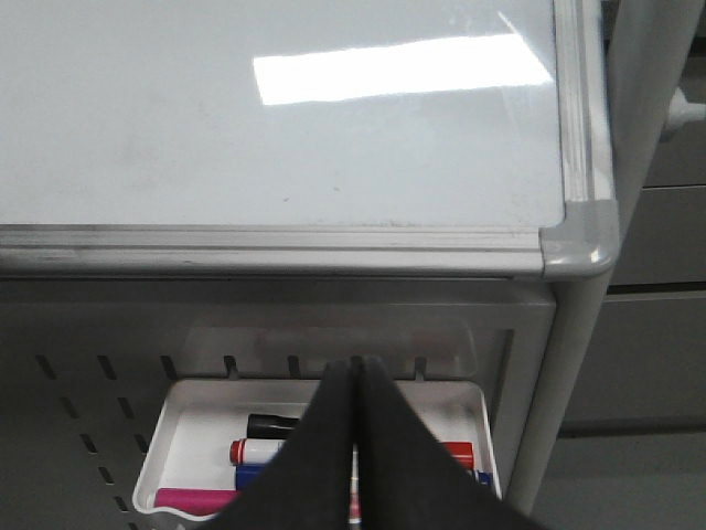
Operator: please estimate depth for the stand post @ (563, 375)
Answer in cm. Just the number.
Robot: 31
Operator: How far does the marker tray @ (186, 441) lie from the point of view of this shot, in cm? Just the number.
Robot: 34
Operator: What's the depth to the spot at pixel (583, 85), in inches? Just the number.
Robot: 9
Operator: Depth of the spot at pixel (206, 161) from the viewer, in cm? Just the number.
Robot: 24
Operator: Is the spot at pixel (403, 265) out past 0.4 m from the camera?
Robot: no
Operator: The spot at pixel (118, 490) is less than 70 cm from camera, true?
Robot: yes
